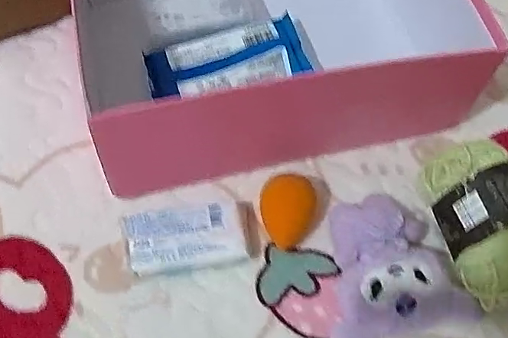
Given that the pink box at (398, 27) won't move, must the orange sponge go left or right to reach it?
right
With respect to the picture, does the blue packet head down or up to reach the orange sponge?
down
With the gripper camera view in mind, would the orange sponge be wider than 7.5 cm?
No
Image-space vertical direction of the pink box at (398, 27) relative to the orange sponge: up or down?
up
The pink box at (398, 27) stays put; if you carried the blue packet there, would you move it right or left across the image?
right
